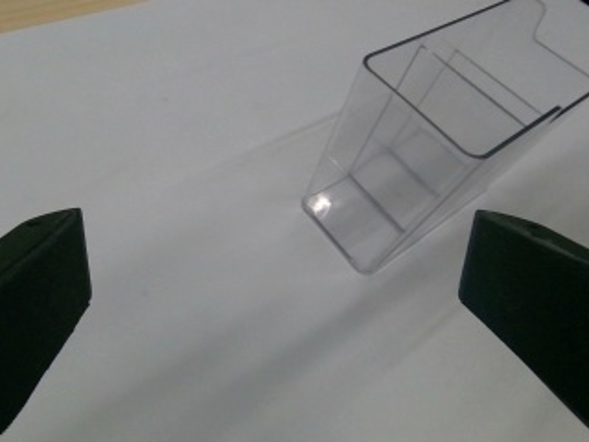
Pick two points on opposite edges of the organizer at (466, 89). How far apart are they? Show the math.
True size ≈ 15.6 cm
Edges: (307, 212), (536, 39)
Size in the image = √((536 − 307)² + (212 − 39)²) = 287 px
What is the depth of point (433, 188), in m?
0.157
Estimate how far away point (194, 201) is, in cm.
23.4
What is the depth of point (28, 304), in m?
0.070
